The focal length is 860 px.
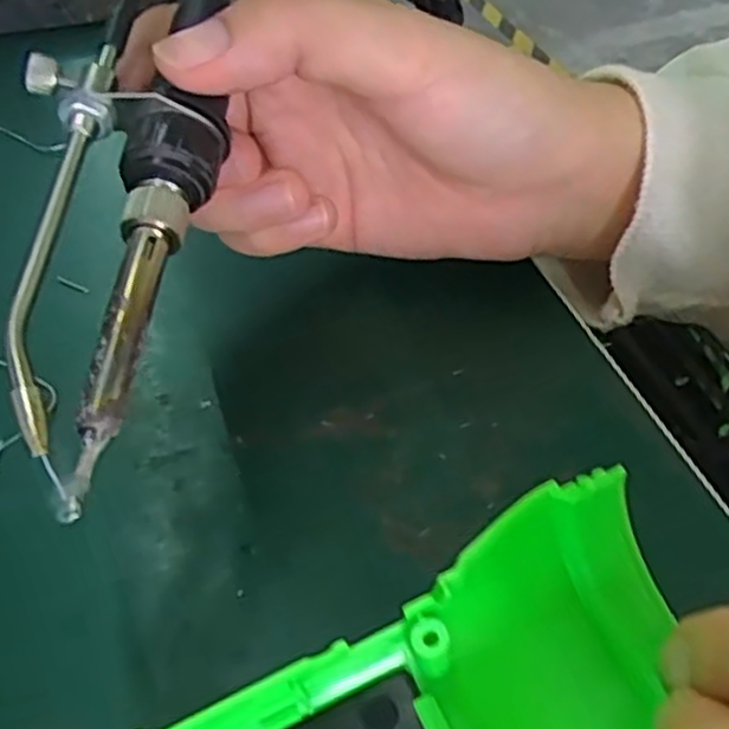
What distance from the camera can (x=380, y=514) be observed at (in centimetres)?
19.2

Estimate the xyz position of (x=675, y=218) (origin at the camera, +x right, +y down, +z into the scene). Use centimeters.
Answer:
(8.2, -3.9, 22.6)

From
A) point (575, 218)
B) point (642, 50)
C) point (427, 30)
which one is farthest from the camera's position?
point (642, 50)

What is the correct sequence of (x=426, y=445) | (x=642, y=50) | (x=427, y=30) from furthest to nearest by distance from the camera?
(x=642, y=50), (x=426, y=445), (x=427, y=30)

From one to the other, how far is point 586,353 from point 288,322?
0.08 metres

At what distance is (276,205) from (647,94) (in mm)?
101

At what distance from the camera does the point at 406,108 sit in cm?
18.9

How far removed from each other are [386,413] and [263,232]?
0.176 feet

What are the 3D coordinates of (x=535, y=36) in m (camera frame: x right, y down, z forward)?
(0.385, -0.739, 1.906)

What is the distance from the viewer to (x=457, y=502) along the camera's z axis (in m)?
0.19

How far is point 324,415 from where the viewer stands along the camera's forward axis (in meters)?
0.21

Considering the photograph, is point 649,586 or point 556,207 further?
point 556,207

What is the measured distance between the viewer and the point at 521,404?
21.1 cm

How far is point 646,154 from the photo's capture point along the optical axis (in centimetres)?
21.7

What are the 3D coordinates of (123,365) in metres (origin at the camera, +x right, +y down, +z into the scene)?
(-0.042, 0.000, 0.151)

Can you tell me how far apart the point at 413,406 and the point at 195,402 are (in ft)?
0.18

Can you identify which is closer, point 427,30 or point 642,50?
point 427,30

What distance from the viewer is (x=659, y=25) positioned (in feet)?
6.45

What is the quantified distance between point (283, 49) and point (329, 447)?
9.0 cm

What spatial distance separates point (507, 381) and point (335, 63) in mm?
88

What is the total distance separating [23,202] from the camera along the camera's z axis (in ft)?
1.03

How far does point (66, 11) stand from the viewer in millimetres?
374

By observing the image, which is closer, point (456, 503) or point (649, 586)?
point (649, 586)
